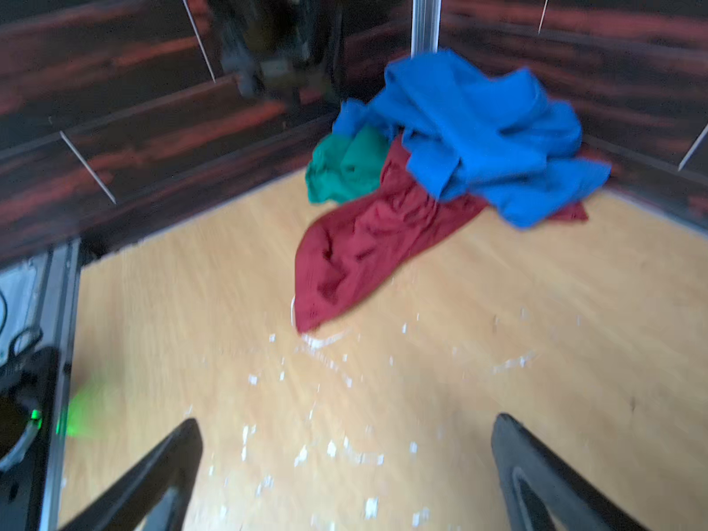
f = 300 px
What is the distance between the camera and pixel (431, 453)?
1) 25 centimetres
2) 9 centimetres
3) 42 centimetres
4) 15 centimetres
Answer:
1)
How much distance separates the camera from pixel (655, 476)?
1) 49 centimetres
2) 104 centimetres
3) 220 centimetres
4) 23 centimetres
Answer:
4)
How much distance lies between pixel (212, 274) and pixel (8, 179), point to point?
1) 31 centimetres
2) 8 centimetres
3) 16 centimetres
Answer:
1)
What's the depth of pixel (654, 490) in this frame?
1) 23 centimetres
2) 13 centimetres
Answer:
1)
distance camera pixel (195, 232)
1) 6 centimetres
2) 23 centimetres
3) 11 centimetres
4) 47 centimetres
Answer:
4)
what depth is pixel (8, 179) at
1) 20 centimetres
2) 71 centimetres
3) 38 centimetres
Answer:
3)
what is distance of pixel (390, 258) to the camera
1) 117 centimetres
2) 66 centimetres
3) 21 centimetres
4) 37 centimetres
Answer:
4)
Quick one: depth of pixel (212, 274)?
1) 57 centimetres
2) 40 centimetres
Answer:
2)
